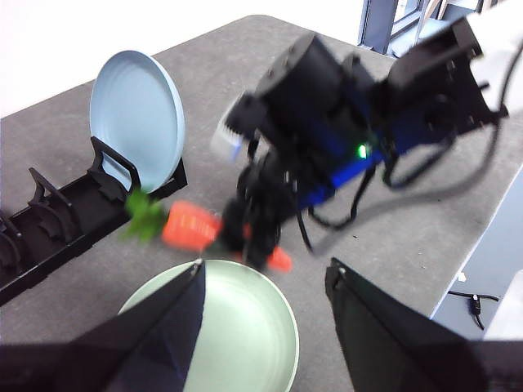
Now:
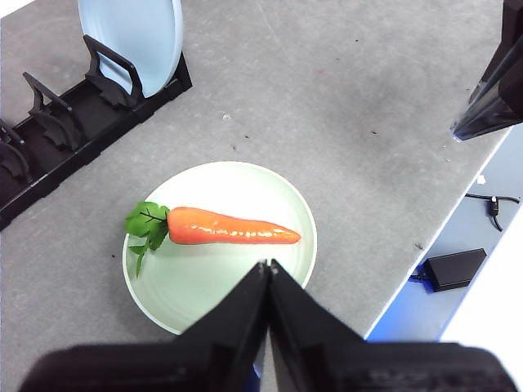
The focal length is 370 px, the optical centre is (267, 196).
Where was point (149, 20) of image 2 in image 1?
[153, 128]
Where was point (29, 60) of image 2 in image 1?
[34, 152]
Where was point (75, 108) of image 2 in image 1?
[74, 201]
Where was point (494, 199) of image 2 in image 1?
[476, 297]
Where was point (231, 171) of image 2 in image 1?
[218, 270]
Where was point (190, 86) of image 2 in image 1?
[185, 184]
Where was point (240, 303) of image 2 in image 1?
on the gripper
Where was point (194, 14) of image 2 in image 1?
[194, 120]
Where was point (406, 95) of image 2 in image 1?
[383, 202]
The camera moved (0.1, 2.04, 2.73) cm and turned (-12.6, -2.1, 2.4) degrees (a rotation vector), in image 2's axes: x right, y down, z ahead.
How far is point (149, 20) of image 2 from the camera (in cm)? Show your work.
In image 1: (153, 128)
Lens distortion: small
Corrected for the turn = (153, 128) rotated by (12.6, 2.1, -2.4) degrees = (156, 45)
Disparity in y = 45 − 20 = 25 px
Pixels from centre = 45 − 196 = -151 px
Depth = (focal length × move down − pixels from centre × move ahead) / disparity = (370 × 2.04 − (-151) × 2.73) / 25 = (754.8 − (-412.23)) / 25 = 1167.03 / 25 = 46.7 cm
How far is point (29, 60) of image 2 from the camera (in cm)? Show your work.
In image 1: (34, 152)
Lens distortion: small
Corrected for the turn = (34, 152) rotated by (12.6, 2.1, -2.4) degrees = (38, 78)
Disparity in y = 78 − 60 = 18 px
Pixels from centre = 78 − 196 = -118 px
Depth = (focal length × move down − pixels from centre × move ahead) / disparity = (370 × 2.04 − (-118) × 2.73) / 18 = (754.8 − (-322.14)) / 18 = 1076.94 / 18 = 59.8 cm
